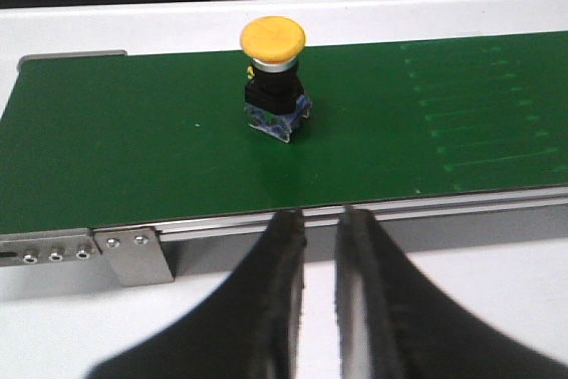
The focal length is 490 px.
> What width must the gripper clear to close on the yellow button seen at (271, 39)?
3.6 cm
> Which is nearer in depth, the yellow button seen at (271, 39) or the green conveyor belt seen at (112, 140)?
the yellow button
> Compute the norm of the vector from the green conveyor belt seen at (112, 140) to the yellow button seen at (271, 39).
13.3 cm
